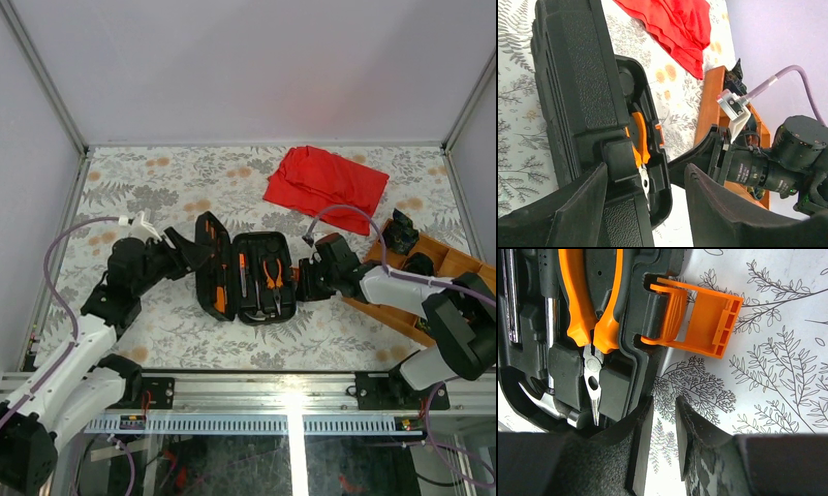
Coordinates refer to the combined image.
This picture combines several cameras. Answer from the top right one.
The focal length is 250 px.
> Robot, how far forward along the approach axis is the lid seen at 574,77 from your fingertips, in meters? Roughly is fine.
around 0.04 m
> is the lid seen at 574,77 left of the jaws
yes
